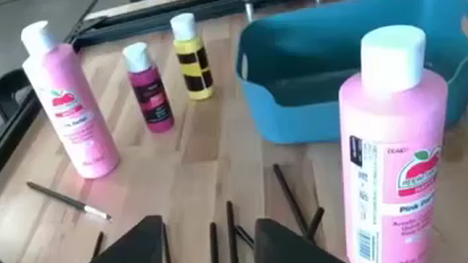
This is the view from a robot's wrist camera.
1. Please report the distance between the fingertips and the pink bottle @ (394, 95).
14.6 cm
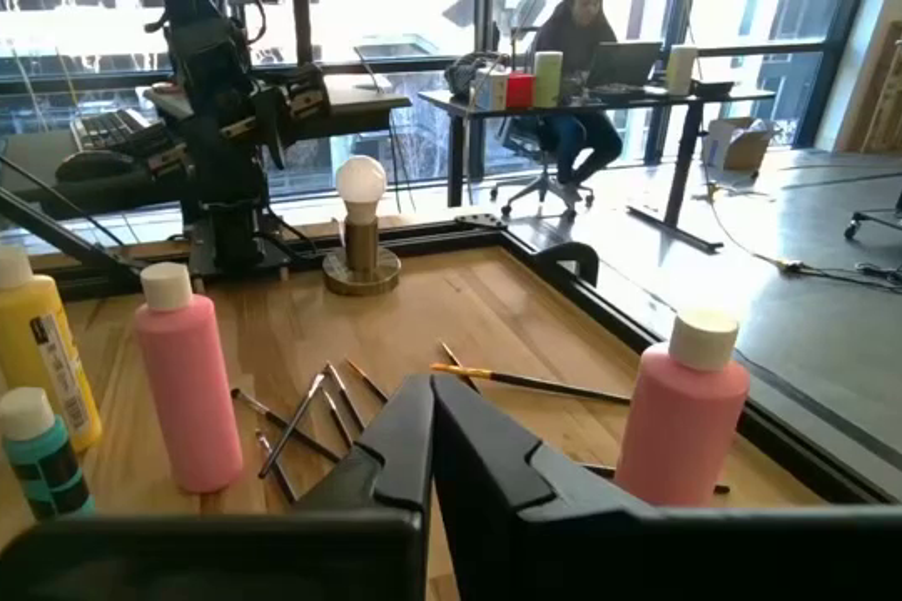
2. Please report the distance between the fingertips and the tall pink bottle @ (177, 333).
25.0 cm
